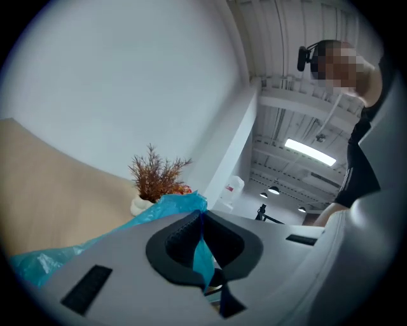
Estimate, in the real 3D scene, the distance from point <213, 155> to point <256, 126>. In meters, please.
2.182 metres
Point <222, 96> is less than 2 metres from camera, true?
yep
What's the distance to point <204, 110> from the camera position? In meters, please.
0.877 metres
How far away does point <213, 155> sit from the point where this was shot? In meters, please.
1.028 metres
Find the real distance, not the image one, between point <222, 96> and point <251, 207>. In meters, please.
4.216 metres
